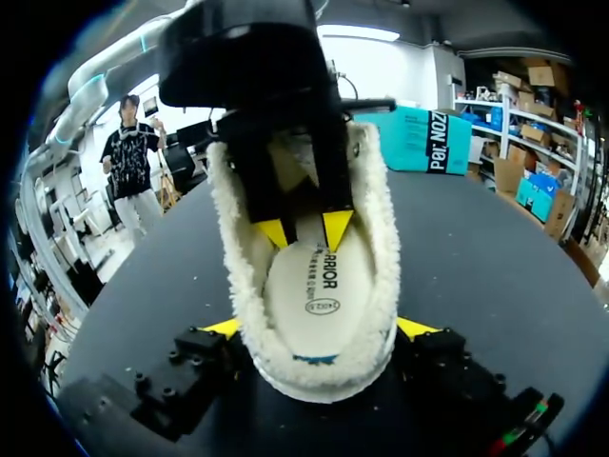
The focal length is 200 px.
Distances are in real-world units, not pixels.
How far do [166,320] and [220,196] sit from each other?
0.355 ft

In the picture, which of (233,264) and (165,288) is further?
(165,288)

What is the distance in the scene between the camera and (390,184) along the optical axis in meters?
0.316

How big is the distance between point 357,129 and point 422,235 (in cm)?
12.8

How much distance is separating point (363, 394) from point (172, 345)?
12.5 cm

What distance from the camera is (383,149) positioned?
1.359ft

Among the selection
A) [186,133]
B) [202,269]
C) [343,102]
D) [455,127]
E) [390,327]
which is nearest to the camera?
[390,327]

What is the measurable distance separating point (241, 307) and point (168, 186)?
9.891 ft

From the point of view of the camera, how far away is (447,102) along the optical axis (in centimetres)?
269.4

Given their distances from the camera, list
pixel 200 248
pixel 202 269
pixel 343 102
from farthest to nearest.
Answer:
1. pixel 200 248
2. pixel 202 269
3. pixel 343 102

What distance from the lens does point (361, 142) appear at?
0.108 m

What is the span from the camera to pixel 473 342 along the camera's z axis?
0.279ft

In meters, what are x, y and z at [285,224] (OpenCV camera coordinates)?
(-0.023, -0.013, 0.140)

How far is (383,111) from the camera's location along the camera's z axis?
0.094 metres

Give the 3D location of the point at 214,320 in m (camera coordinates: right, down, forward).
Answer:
(-0.072, 0.053, 0.118)

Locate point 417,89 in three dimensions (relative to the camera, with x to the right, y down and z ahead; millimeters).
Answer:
(1930, -3006, 2656)

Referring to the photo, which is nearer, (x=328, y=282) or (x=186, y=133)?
(x=328, y=282)

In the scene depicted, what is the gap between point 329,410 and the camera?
71mm

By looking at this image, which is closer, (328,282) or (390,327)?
(390,327)

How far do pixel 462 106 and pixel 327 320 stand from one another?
4.361 meters

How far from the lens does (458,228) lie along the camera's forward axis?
190 millimetres

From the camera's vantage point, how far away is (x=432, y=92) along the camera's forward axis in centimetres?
265.3

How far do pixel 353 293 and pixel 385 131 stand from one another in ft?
1.382
